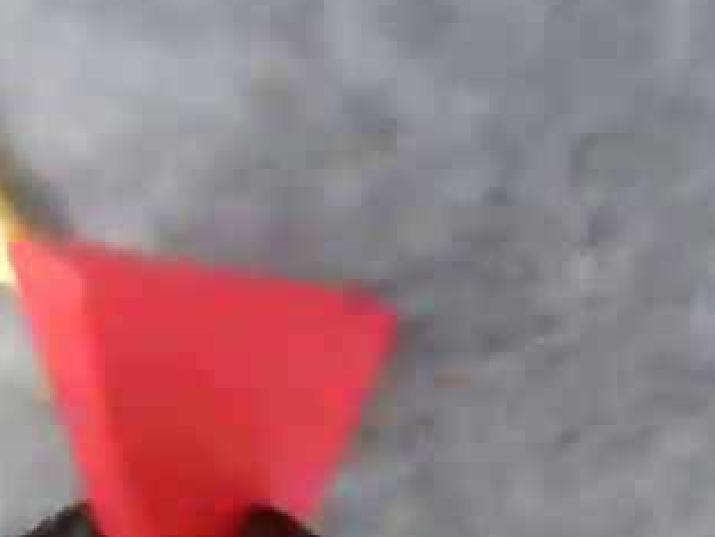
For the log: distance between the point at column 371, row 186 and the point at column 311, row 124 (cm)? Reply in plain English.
The 3D distance between the point at column 371, row 186 and the point at column 311, row 124 comes to 1.1 centimeters.
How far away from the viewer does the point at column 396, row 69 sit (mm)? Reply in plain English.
Relative to the camera, the point at column 396, row 69 sits at a depth of 129 millimeters.
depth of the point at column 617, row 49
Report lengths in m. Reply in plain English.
The camera is separated from the point at column 617, row 49 by 0.131 meters.
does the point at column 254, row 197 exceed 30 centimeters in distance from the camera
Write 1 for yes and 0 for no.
0
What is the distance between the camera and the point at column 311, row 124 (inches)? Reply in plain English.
The camera sees the point at column 311, row 124 at a depth of 5.1 inches.
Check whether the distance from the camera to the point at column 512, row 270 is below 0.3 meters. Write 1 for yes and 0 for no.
1
